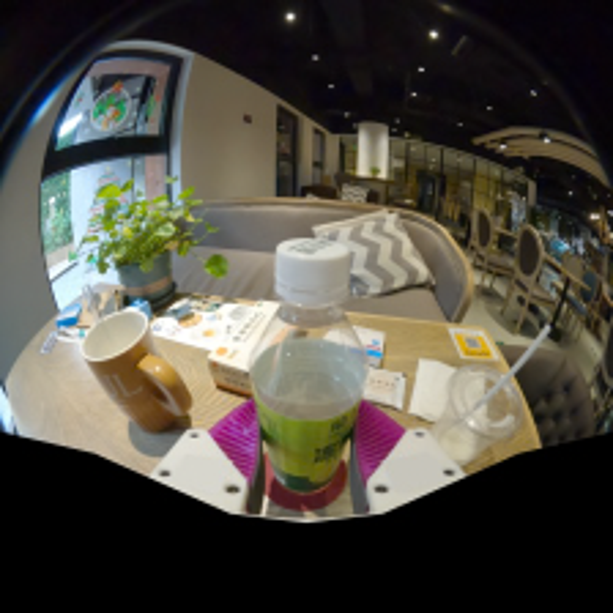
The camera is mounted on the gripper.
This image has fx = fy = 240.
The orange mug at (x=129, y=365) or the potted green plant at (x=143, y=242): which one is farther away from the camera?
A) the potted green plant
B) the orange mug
A) the potted green plant

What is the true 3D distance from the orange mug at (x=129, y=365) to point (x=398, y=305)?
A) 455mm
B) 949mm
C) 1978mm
B) 949mm

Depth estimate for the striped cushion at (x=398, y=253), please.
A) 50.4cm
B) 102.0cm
B) 102.0cm

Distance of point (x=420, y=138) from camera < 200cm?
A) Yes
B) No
B) No

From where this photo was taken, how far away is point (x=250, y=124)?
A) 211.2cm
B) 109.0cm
A) 211.2cm

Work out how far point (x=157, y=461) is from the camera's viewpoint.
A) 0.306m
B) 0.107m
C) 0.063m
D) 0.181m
D) 0.181m

